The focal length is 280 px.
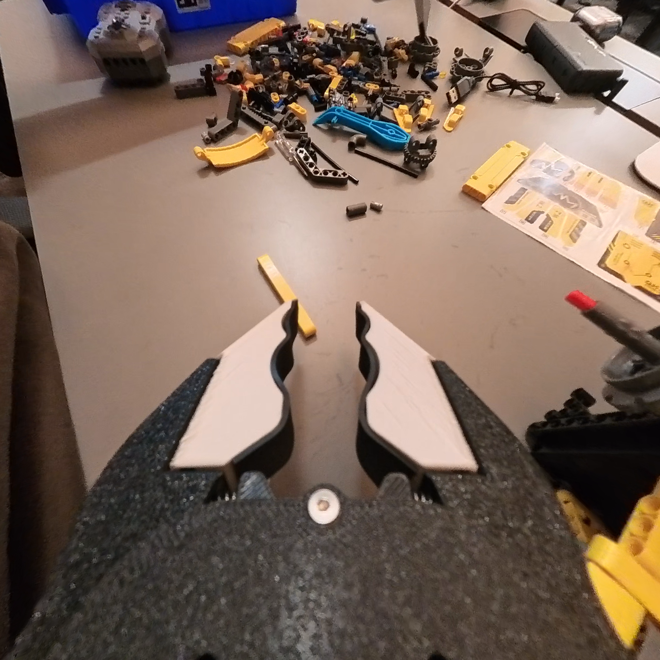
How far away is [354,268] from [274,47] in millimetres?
342

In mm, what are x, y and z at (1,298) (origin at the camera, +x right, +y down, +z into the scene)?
(-193, -19, 163)

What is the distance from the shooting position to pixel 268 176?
245 mm

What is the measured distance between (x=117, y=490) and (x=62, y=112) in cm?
38.6

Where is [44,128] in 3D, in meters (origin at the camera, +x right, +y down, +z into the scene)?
(-0.264, -0.187, 0.256)

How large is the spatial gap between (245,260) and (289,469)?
14.4 centimetres

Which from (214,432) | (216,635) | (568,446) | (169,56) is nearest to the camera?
(216,635)

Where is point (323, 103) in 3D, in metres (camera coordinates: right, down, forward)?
(-0.007, -0.236, 0.289)

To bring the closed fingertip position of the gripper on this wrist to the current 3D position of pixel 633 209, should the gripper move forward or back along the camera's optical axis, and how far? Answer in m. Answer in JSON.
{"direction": "forward", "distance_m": 0.095}

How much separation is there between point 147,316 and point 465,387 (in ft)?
0.625

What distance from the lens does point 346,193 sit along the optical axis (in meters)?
0.241

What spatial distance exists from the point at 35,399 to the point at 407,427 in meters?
0.199

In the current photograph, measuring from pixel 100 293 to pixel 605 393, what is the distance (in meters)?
0.274

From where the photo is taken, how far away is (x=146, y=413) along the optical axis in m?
0.156

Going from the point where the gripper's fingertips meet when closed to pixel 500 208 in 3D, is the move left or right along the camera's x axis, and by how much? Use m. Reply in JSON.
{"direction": "right", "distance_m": 0.149}

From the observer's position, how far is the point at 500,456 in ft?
0.212

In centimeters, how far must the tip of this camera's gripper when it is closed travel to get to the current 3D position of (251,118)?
23.5

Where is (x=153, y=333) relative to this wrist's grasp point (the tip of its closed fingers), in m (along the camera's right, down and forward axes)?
(-0.113, 0.017, 0.025)

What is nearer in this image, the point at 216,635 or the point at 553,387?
the point at 216,635

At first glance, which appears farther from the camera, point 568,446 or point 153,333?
point 153,333

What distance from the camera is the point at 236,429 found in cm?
7.1

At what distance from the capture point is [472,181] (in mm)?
244

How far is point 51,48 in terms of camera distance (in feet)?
1.034

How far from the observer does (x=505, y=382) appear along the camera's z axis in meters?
0.175

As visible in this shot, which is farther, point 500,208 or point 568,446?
point 500,208

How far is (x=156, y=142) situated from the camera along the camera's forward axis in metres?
0.256

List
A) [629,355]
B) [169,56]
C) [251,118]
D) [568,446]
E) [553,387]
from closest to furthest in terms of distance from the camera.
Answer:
1. [629,355]
2. [568,446]
3. [553,387]
4. [251,118]
5. [169,56]
